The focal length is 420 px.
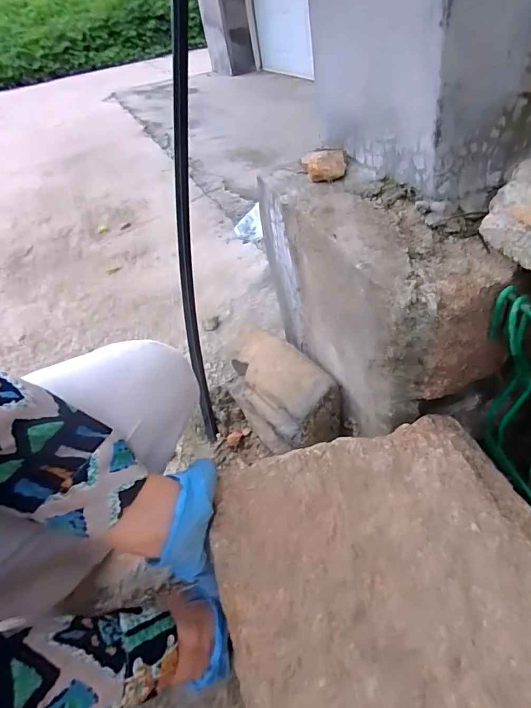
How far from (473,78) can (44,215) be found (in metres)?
1.907

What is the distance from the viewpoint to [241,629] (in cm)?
32.4

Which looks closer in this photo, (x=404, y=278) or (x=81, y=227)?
(x=404, y=278)

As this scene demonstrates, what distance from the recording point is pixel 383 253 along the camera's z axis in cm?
41.2

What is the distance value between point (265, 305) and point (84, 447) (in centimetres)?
70.6

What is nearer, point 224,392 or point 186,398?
point 186,398

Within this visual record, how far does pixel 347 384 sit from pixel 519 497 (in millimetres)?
231

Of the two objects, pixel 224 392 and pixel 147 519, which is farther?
pixel 224 392

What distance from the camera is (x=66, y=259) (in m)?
1.393

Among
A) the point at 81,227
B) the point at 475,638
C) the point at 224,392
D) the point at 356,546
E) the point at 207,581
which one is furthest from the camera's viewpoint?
the point at 81,227

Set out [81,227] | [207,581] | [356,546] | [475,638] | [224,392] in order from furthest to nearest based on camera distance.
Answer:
[81,227] → [224,392] → [207,581] → [356,546] → [475,638]

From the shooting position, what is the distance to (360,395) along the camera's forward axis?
1.747 feet

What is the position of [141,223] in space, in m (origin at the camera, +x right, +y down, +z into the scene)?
(-0.428, -0.468, 1.482)

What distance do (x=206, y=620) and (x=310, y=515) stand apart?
0.419ft

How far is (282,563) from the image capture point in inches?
13.87

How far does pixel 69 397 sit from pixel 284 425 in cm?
30.4

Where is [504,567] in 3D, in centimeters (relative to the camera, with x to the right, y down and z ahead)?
(19.1, 16.7, 33.6)

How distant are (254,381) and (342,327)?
0.202 meters

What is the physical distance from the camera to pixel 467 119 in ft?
1.263

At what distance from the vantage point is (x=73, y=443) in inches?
12.85

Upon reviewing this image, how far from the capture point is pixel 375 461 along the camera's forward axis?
424mm

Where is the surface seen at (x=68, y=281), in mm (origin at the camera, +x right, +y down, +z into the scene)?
(-572, -224, 1279)

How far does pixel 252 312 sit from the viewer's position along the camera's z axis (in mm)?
962
